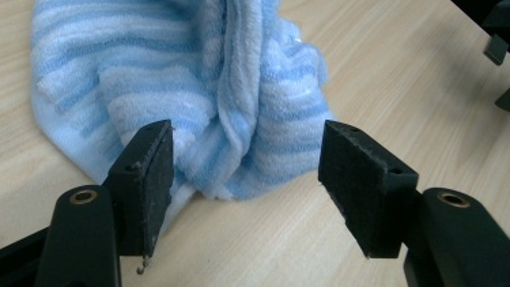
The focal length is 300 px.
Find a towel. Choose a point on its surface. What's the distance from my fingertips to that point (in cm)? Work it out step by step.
Where the fingertips would meet: pixel (246, 143), depth ≈ 11.4 cm
Towel: pixel (192, 76), depth ≈ 14.3 cm
Ahead = object depth - fingertip depth = 14.3 - 11.4 = 2.9 cm
Right of the fingertips ≈ -2.4 cm
Down from the fingertips ≈ -3.0 cm
Total distance = √(ahead² + right² + down²) = √(2.9² + (-2.4)² + (-3.0)²) = 4.8 cm
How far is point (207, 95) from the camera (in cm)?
14.0
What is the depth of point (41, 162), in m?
0.15
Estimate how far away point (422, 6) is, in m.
0.32
